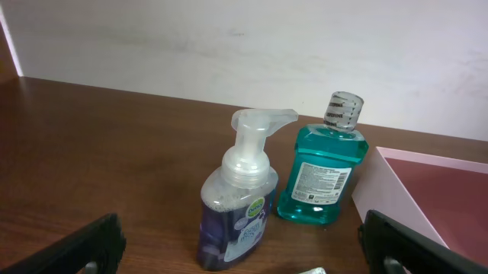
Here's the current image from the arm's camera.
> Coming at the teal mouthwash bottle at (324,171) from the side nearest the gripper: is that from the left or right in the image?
left
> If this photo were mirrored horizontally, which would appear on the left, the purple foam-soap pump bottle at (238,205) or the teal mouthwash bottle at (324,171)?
the teal mouthwash bottle
